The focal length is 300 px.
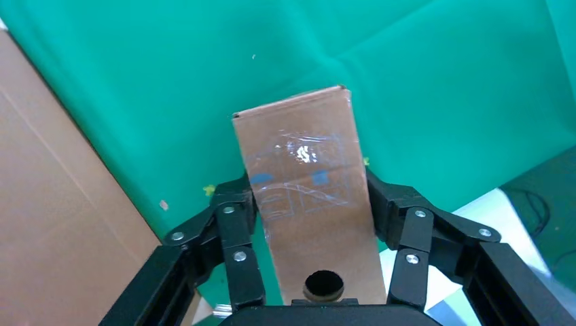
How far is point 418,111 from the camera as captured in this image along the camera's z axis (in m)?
0.333
